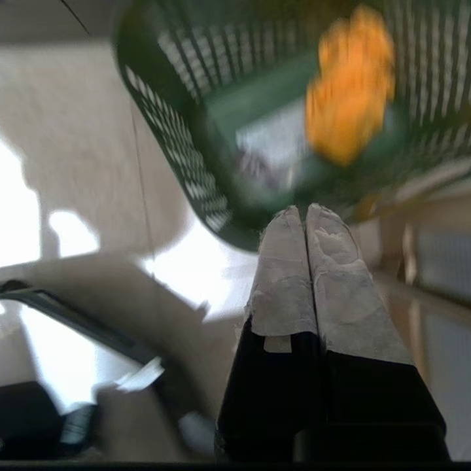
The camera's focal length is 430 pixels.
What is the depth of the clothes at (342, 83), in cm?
64.5
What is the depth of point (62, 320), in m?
0.454
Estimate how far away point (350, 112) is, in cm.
63.4
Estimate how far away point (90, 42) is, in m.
0.652
